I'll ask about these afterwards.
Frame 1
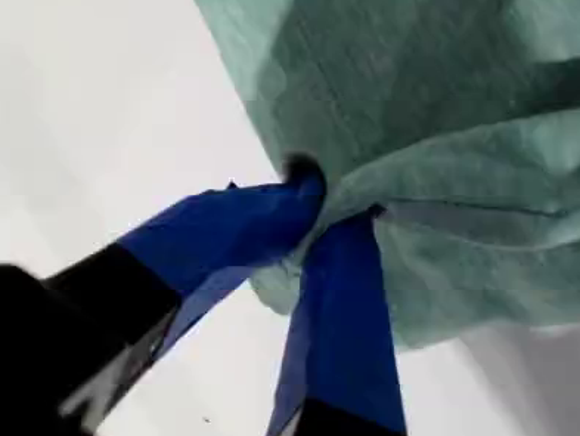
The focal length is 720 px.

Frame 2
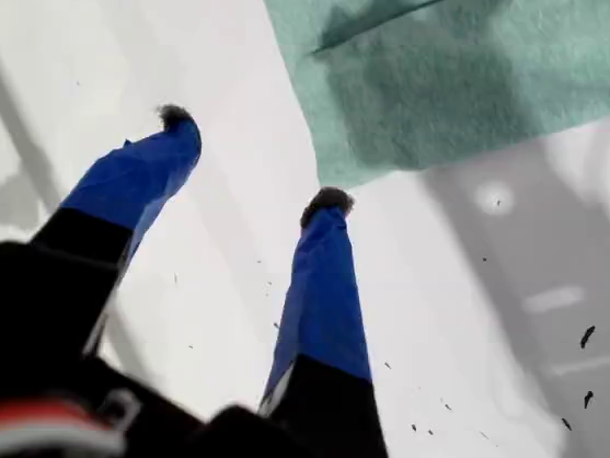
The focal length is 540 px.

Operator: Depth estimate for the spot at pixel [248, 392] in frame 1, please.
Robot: Approx. 23.6 cm.
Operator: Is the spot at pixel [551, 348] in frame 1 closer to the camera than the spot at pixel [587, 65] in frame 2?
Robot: Yes.
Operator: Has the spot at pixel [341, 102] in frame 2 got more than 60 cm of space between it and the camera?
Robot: No.
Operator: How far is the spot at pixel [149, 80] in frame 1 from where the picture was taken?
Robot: Approx. 19.9 cm.
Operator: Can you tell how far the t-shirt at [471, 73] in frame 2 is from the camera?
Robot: Approx. 21.4 cm.
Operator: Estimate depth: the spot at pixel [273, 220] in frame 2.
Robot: Approx. 30.1 cm.
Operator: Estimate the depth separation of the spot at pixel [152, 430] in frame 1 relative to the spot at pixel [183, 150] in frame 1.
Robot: Approx. 7.5 cm.
